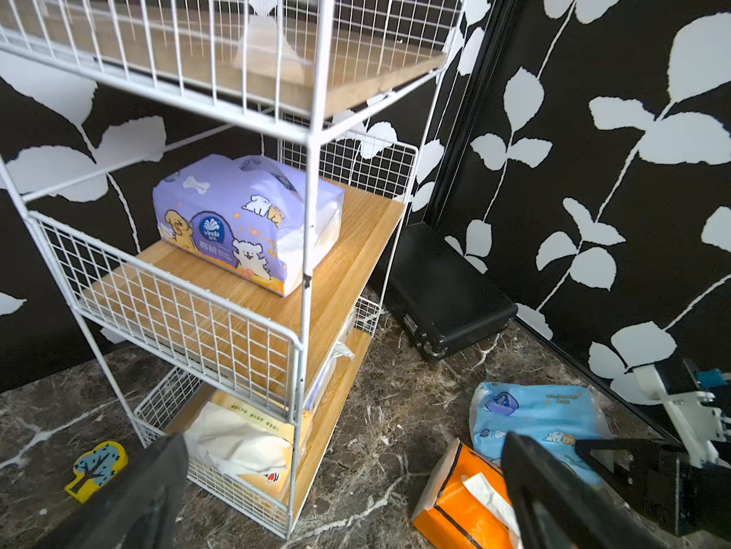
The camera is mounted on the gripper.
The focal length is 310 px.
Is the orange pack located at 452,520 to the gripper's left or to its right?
Right for the orange pack located at 452,520.

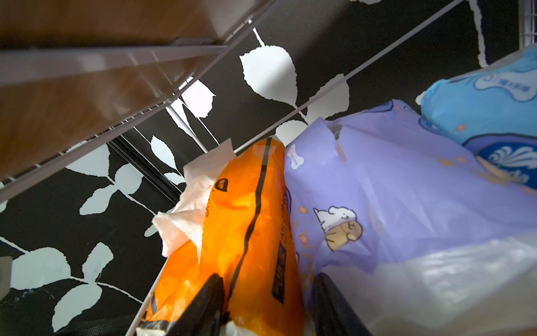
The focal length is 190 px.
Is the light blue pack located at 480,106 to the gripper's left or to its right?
Right for the light blue pack located at 480,106.

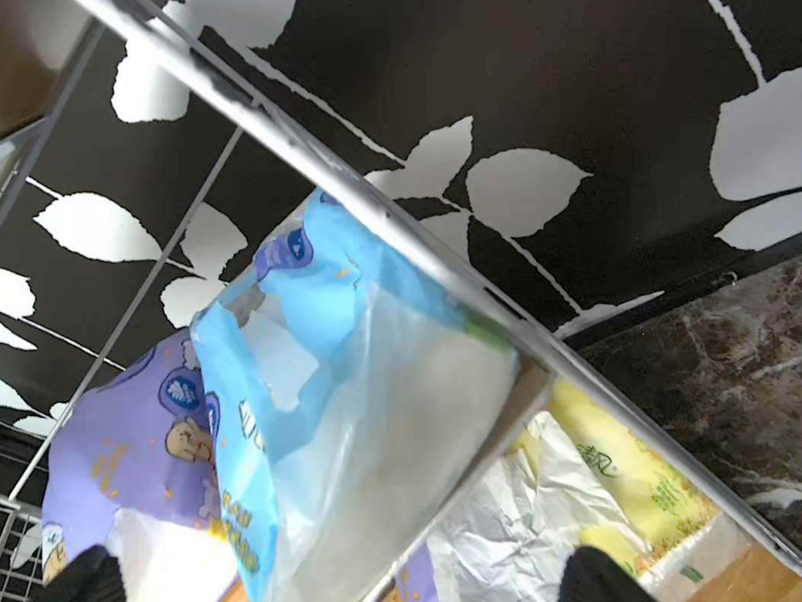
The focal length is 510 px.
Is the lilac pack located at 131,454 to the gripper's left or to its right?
Left for the lilac pack located at 131,454.

